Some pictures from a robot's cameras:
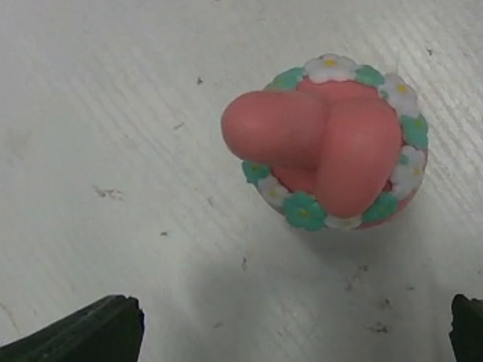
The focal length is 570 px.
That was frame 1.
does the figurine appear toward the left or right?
right
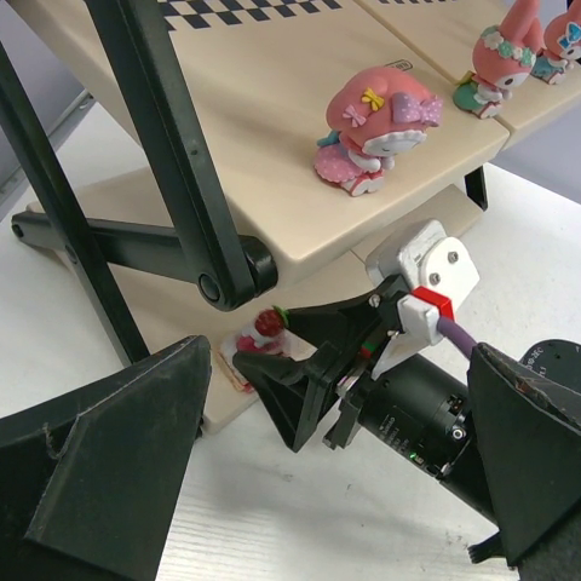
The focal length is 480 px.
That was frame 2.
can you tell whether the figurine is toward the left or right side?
right
